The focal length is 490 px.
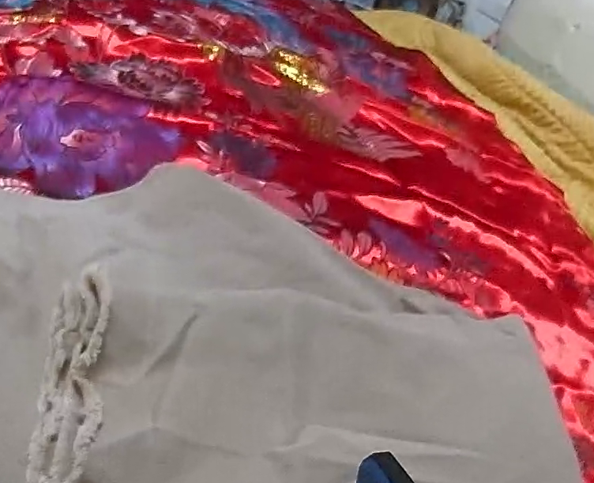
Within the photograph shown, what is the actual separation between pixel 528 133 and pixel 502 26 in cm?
94.1

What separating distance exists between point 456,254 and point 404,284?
0.106m

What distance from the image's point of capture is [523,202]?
656 millimetres

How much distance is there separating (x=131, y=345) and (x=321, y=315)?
0.094 metres

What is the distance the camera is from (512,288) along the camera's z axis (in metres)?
0.429

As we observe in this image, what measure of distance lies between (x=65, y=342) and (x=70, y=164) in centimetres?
16.8

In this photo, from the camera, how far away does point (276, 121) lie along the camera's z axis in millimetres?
489

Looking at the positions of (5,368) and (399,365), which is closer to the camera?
(5,368)

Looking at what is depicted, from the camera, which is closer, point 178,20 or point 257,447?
point 257,447

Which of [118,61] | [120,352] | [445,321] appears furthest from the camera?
[118,61]

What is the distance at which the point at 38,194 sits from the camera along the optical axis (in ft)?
0.840

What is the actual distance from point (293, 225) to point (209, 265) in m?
0.061

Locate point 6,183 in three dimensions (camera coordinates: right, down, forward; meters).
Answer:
(-0.169, -0.040, 0.252)

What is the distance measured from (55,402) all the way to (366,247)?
0.825 ft

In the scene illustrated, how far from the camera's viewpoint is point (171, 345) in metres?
0.194

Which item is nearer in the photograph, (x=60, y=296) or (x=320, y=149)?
(x=60, y=296)

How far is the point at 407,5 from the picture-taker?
2.176 meters

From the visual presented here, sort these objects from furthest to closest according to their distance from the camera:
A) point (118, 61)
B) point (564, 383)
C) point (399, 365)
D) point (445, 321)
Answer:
1. point (118, 61)
2. point (564, 383)
3. point (445, 321)
4. point (399, 365)

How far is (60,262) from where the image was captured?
202 millimetres

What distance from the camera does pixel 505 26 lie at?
168.3 cm

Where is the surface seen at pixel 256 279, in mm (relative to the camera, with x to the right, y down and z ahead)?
(-21, 20, 250)

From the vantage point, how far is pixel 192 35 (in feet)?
2.146

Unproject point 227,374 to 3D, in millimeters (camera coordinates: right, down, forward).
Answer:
(-28, 56, 197)
